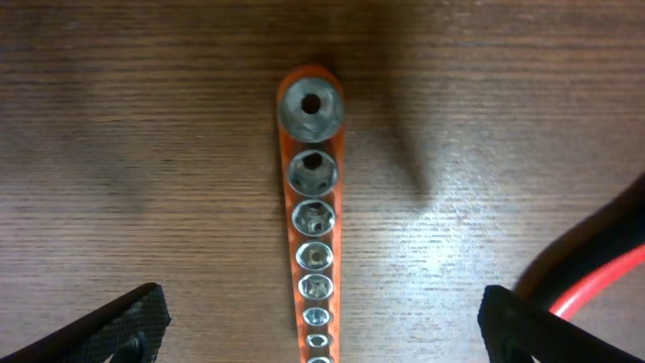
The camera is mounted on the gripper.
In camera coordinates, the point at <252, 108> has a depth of 10 cm.
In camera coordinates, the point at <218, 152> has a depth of 11 cm.
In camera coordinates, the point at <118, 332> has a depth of 7 cm.
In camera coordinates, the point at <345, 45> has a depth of 9 cm.
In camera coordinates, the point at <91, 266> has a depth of 13 cm.
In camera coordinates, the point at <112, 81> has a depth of 10 cm.
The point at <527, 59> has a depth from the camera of 9 cm.
